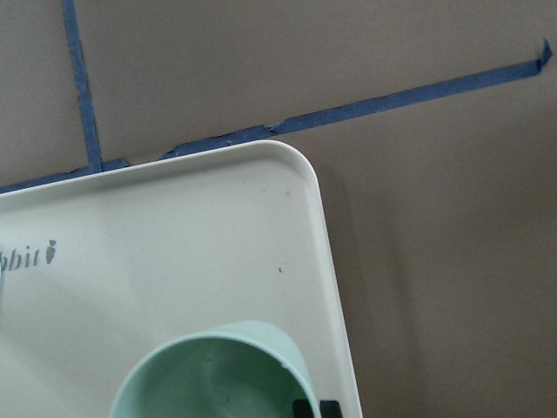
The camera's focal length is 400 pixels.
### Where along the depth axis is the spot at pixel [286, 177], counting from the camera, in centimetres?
~27 cm

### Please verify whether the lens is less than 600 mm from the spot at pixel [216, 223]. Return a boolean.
True

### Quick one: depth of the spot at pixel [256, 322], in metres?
~0.26 m

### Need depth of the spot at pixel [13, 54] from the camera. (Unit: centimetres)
~30 cm

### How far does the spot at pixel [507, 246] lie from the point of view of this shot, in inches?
~10 in

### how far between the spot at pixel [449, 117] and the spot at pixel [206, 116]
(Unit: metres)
~0.16 m

